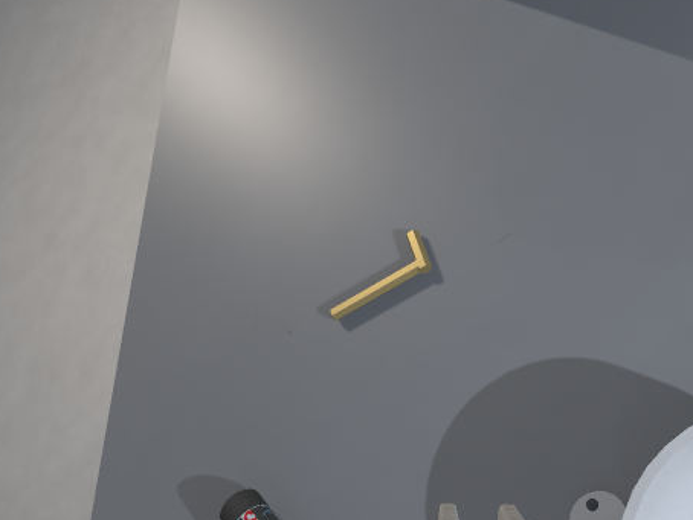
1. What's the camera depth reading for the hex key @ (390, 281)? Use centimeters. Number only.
31.7
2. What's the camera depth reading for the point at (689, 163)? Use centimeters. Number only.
27.3
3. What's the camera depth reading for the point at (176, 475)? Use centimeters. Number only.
34.4
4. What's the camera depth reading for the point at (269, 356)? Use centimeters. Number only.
34.2
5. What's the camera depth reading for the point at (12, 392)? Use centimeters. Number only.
152.7
